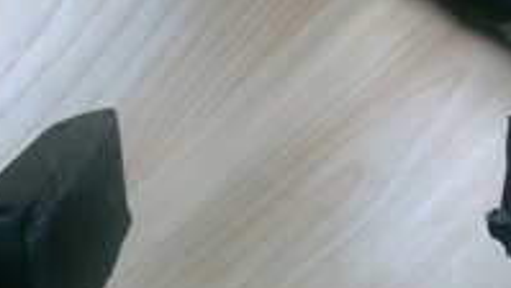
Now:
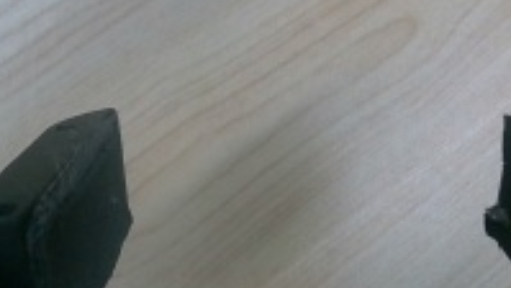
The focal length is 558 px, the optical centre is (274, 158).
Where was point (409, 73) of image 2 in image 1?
[359, 213]
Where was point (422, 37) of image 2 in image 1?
[367, 181]
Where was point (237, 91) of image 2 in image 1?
[214, 250]
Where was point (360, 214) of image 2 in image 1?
out of view
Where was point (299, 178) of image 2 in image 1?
out of view
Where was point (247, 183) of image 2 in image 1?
out of view
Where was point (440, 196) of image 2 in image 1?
out of view
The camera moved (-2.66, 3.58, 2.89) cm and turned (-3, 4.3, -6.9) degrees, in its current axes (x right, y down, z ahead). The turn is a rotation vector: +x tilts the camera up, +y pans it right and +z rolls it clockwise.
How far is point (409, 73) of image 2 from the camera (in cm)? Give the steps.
Same point in image 1: (359, 213)
Lens distortion: small
Without the rotation = (359, 213) rotated by (3, -4.3, 6.9) degrees = (311, 191)
Disparity in y = 191 - 73 = 118 px
Pixels from centre = 191 - 158 = 33 px
Depth = (focal length * move down - pixels from centre * move ahead) / disparity = (558 * 3.58 - 33 * 2.89) / 118 = (1997.64 - 95.37) / 118 = 1902.27 / 118 = 16.1 cm
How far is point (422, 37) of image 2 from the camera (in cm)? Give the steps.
Same point in image 1: (367, 181)
Lens distortion: small
Without the rotation = (367, 181) rotated by (3, -4.3, 6.9) degrees = (323, 160)
Disparity in y = 160 - 37 = 123 px
Pixels from centre = 160 - 158 = 2 px
Depth = (focal length * move down - pixels from centre * move ahead) / disparity = (558 * 3.58 - 2 * 2.89) / 123 = (1997.64 - 5.78) / 123 = 1991.86 / 123 = 16.2 cm
